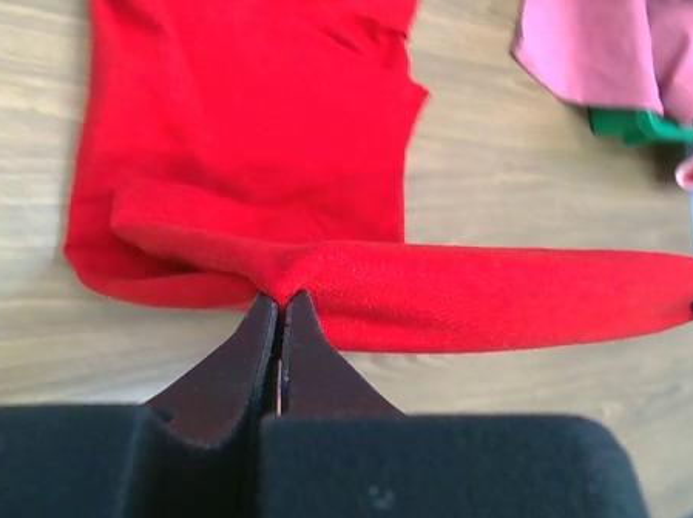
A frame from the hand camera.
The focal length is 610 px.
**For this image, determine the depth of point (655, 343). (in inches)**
The depth is 23.7 in.

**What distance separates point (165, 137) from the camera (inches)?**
Close to 12.3 in.

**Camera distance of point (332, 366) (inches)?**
Roughly 3.8 in.

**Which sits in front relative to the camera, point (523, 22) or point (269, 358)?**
Pretty sure it's point (269, 358).

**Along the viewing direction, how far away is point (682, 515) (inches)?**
The depth is 23.9 in.

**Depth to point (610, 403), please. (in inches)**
Roughly 21.6 in.

